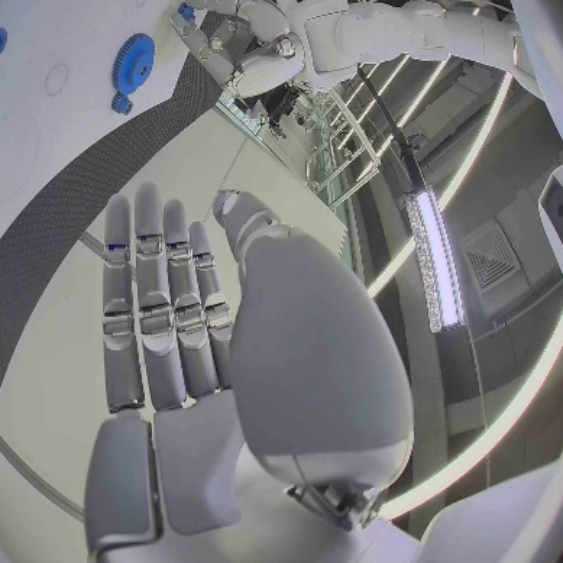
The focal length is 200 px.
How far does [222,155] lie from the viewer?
3.223 ft

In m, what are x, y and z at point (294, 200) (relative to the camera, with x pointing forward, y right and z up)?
(1.237, 0.092, 0.424)

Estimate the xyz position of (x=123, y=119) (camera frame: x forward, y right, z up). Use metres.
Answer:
(0.168, -0.208, 0.178)

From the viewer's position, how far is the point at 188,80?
0.273 metres

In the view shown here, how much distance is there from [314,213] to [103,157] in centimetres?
127.8

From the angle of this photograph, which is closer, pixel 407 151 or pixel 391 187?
pixel 407 151

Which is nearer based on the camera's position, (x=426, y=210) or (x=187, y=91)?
(x=187, y=91)

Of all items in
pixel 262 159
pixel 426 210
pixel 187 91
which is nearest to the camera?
pixel 187 91

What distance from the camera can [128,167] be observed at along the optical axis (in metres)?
0.254

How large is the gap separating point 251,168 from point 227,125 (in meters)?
0.263

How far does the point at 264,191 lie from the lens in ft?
3.696

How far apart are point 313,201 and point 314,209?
42mm

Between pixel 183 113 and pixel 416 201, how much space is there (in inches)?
30.10

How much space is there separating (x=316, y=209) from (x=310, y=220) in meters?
0.089

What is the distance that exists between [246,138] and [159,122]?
886mm

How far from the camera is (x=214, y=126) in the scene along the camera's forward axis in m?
0.942

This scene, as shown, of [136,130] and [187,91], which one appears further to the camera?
[187,91]

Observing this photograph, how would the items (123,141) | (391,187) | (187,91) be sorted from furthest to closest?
(391,187) > (187,91) > (123,141)

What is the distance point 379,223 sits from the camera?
8.500 feet

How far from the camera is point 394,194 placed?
2.493 m

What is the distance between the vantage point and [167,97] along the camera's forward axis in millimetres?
245

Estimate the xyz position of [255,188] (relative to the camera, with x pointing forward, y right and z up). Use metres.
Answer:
(1.091, -0.148, 0.439)

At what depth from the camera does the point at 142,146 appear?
0.268 metres
